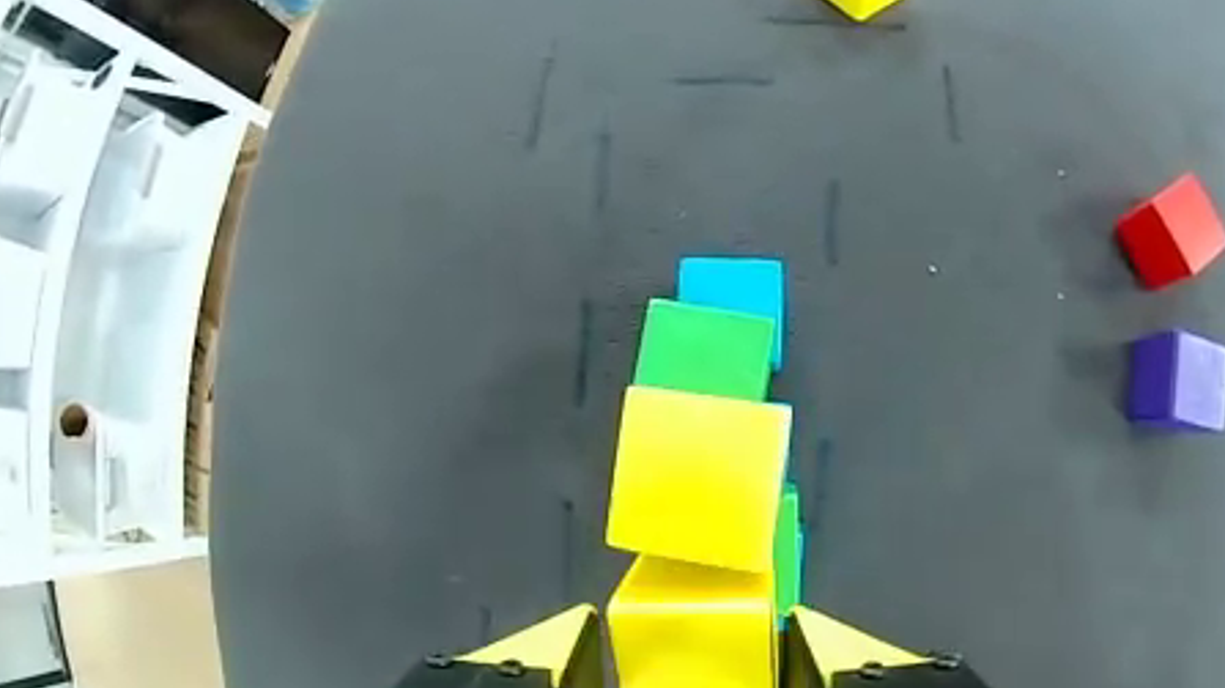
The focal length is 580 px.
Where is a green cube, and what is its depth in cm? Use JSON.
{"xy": [697, 349], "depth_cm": 13.3}
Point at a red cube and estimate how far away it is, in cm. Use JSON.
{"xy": [1171, 234], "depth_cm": 14.1}
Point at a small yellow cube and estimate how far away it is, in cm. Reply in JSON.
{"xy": [691, 629], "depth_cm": 9.9}
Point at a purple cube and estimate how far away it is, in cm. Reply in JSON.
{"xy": [1177, 390], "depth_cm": 13.8}
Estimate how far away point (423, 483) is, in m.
0.205
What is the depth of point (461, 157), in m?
0.213
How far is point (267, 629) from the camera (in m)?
0.214
